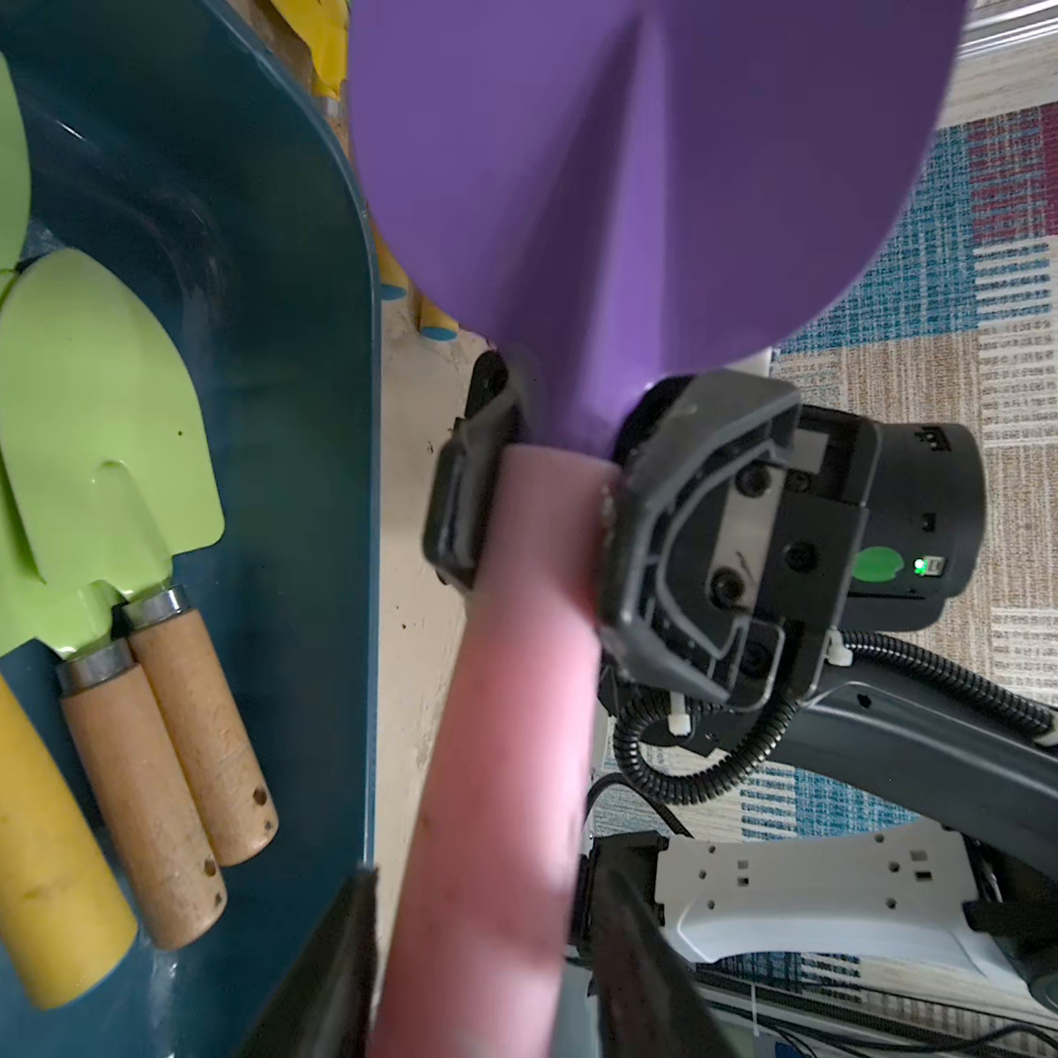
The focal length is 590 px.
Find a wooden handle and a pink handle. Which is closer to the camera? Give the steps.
Wooden handle: at (174, 644), depth ≈ 18.9 cm
Pink handle: at (491, 868), depth ≈ 7.5 cm
Depths: 7.5 < 18.9
Closer to the camera: pink handle
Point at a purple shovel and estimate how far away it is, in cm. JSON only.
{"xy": [685, 148], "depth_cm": 8.6}
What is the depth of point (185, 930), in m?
0.177
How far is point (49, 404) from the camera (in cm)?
16.4
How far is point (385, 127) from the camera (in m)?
0.088
